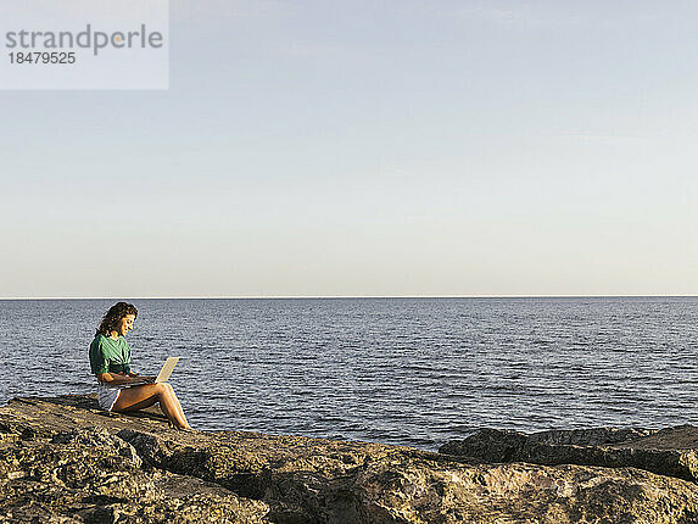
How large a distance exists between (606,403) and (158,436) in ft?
109

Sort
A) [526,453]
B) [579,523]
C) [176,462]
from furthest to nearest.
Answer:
[526,453]
[176,462]
[579,523]

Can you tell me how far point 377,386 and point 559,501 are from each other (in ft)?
121

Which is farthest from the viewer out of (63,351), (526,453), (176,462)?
(63,351)

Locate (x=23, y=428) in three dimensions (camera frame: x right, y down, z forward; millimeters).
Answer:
(-3417, 1748, 7481)

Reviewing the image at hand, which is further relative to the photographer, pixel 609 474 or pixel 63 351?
pixel 63 351

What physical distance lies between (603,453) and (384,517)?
3.19 meters

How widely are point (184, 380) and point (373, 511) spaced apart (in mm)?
41678

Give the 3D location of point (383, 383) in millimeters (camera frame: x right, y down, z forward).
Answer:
(2105, 7489, 43900)

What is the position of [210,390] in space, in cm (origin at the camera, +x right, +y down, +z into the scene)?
(-800, 741, 4099)

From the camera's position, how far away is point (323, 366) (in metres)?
54.2

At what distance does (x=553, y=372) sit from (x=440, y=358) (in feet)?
38.5

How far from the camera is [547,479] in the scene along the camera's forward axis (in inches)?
239

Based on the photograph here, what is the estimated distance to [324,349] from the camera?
7119 cm

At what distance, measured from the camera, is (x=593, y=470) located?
6412mm

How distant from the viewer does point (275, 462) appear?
685 centimetres

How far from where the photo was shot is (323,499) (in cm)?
597

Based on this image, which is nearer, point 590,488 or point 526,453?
point 590,488

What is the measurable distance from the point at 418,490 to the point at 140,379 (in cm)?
617

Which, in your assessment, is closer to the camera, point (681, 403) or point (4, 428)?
point (4, 428)

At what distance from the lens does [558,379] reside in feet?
152

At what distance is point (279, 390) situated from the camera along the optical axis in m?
40.7

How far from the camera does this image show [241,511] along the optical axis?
5447mm
